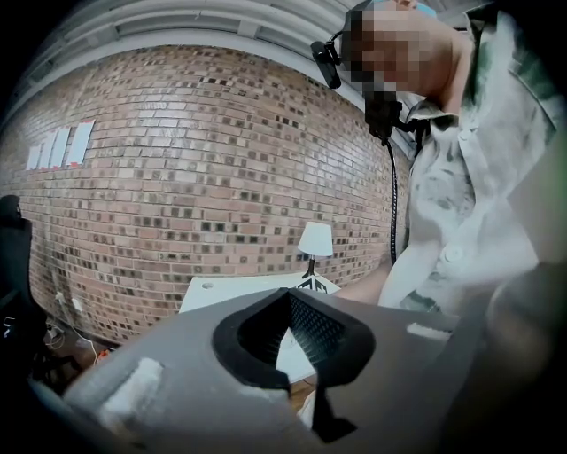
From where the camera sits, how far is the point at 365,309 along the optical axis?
0.221 ft

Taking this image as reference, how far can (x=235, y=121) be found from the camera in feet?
2.049

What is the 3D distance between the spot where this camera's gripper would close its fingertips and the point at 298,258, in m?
0.796

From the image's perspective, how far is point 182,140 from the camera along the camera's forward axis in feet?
1.734

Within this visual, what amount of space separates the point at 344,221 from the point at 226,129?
3.380 feet

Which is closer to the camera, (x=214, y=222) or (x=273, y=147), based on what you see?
(x=214, y=222)

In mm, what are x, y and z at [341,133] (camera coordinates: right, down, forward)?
(476, -772, 945)

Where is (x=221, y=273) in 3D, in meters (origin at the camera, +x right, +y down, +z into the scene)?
(-0.357, 0.271, 0.688)

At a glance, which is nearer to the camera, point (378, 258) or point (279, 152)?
point (279, 152)

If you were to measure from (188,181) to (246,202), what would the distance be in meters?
0.326

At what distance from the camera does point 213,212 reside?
64.4 centimetres

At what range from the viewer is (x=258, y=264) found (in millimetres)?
773

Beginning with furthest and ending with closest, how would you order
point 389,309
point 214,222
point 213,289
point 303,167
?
point 303,167 > point 214,222 > point 213,289 > point 389,309

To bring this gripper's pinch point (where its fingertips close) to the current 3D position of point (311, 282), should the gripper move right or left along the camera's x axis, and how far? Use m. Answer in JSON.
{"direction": "right", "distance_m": 0.056}

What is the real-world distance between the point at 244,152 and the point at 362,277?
152.5cm

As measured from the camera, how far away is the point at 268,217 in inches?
30.38

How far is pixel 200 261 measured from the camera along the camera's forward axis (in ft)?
2.094

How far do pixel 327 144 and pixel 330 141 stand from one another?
43 mm

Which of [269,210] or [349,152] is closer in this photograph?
[269,210]

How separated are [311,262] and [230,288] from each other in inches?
19.13

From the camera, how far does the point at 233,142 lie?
25.17 inches

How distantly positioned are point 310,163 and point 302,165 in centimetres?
6.8

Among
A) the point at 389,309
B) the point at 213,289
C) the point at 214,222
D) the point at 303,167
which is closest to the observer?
the point at 389,309

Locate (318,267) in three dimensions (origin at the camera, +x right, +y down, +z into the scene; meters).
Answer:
(0.255, 0.316, 0.968)

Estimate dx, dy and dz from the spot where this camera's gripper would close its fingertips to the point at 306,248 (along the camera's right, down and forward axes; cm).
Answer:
(11.7, 7.8, 62.9)

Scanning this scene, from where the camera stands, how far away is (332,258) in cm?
102.0

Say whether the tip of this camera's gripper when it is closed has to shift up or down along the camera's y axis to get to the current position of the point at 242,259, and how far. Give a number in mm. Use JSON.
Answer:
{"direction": "down", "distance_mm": 140}
